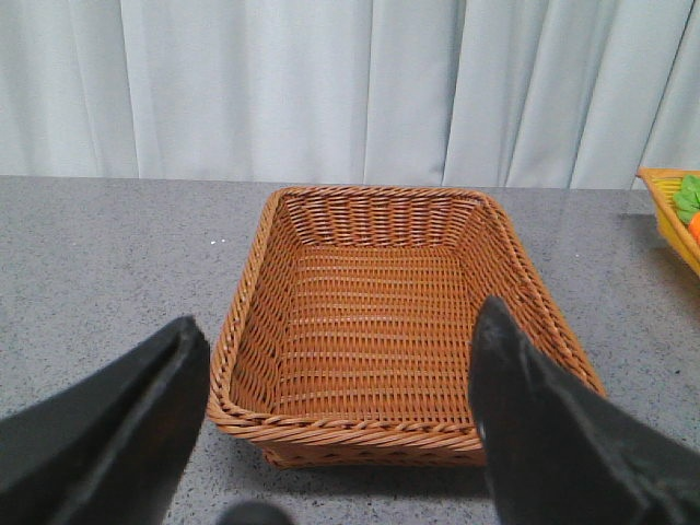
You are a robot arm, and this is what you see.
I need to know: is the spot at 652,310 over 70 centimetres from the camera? no
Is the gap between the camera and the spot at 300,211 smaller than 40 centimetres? no
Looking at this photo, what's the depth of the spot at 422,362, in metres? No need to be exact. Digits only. 0.43
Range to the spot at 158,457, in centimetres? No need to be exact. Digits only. 9
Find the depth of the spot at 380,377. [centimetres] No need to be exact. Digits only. 42
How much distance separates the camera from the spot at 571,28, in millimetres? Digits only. 661
